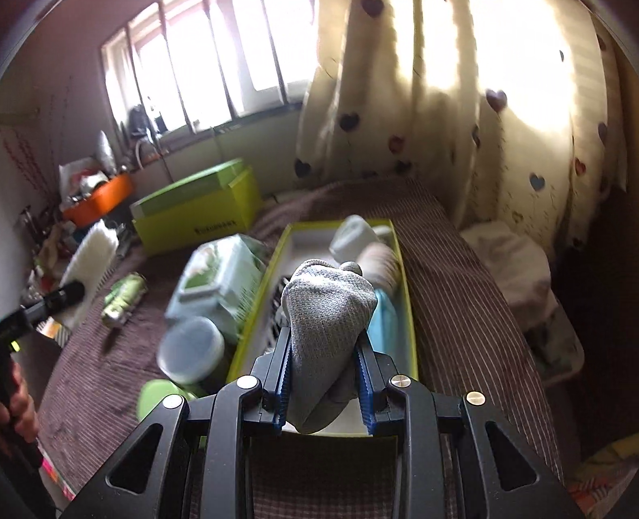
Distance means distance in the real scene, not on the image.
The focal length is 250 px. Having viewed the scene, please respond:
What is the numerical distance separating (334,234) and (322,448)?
11.01 inches

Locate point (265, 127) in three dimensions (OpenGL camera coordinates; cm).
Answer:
(-13.2, 32.7, -54.8)

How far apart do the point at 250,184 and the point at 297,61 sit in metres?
0.328

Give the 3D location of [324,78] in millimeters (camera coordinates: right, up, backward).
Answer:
(11, 402, -447)

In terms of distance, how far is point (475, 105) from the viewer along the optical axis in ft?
1.222

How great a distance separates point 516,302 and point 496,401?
1.089ft

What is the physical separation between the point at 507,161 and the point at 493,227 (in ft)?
0.630

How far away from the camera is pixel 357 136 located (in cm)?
49.3

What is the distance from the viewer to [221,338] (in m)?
0.206

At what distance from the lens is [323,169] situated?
564 millimetres

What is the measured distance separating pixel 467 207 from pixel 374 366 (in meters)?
0.639

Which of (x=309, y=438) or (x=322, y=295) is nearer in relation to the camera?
(x=322, y=295)

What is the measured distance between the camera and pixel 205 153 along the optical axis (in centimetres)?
58.7

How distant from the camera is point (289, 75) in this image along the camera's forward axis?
47.7cm

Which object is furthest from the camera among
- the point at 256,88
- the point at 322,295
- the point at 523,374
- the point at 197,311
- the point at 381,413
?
the point at 256,88

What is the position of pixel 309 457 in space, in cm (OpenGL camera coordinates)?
(-0.8, -15.8, -15.4)

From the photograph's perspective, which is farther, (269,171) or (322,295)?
(269,171)

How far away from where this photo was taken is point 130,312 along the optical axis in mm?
335

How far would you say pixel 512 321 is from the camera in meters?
0.203

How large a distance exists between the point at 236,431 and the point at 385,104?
1.807ft

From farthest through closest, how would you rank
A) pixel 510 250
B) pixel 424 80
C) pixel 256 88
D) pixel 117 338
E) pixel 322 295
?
pixel 256 88
pixel 510 250
pixel 424 80
pixel 117 338
pixel 322 295

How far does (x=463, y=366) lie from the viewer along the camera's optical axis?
0.615ft

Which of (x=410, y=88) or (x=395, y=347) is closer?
(x=395, y=347)
